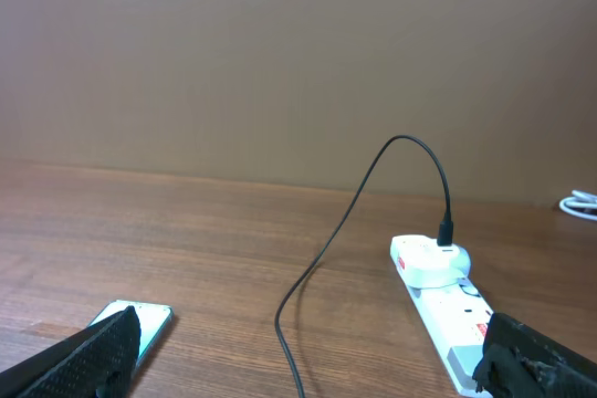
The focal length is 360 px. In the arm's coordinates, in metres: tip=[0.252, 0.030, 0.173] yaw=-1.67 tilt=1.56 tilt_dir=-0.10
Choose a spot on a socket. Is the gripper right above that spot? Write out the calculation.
Socket: pixel (449, 299)
Going straight down, the gripper lands: below the picture
Error right in the picture ≈ 0.135 m
Error up in the picture ≈ 0.198 m
Picture right, in the arm's axes = (cos(yaw), sin(yaw)) = (cos(-1.67), sin(-1.67)) = (-0.099, -0.995)
Picture up, in the arm's axes = (-sin(yaw), cos(yaw)) = (0.995, -0.099)
Move = error right * picture right + error up * picture up = 0.135 * (-0.099, -0.995) + 0.198 * (0.995, -0.099) = (0.184, -0.154) m
Target = tip + move = (0.252, 0.030) + (0.184, -0.154) = (0.436, -0.124) m
Length of the move = sqrt(0.184^2 + (-0.154)^2) = 0.240 m
Lined up (within 0.02 m)? 0.240 >= 0.02, so no
